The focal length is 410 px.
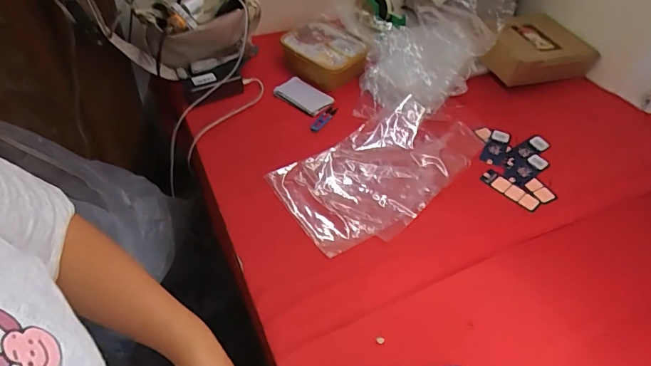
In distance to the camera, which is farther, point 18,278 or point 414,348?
point 414,348

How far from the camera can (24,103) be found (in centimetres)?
94.6

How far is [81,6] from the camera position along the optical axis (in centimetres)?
81.0

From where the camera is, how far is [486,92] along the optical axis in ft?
3.53

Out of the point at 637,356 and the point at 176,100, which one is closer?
the point at 637,356

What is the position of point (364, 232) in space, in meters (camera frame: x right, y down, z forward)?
(0.071, 0.091, 0.756)

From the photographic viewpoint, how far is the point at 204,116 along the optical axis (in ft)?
3.14

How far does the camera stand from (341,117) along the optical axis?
99.0cm

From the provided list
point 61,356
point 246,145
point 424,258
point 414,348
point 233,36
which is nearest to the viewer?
point 61,356

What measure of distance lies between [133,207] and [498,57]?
3.265ft

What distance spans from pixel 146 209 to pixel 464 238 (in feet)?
2.27

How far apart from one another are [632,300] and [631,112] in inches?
23.42

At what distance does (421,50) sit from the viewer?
99.3 centimetres

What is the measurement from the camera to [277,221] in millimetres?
761

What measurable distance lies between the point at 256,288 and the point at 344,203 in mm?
242

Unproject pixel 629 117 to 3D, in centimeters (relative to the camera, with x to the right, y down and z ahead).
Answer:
(76.7, -16.6, 104.2)

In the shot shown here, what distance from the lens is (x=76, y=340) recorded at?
28.6 cm

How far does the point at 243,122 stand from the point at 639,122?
0.97 m

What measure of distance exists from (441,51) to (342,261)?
627 mm

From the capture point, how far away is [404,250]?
2.394 ft

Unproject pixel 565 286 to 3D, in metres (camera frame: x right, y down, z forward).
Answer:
(0.408, 0.176, 0.701)

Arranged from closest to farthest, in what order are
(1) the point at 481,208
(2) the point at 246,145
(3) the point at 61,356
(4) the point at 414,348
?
(3) the point at 61,356 < (4) the point at 414,348 < (1) the point at 481,208 < (2) the point at 246,145

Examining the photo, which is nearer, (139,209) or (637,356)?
(637,356)
